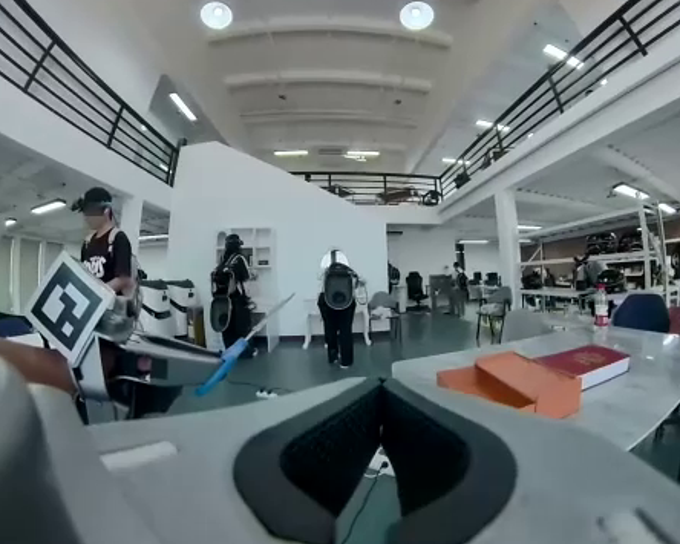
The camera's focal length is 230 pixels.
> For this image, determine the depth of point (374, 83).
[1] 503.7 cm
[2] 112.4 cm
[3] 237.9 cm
1
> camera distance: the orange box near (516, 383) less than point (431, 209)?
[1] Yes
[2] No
1
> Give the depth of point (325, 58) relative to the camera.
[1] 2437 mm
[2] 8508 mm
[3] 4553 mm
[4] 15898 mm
3
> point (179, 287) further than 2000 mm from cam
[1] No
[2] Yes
2
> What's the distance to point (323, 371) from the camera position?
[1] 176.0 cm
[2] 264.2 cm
2
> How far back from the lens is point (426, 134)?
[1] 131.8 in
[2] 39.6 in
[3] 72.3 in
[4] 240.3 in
4
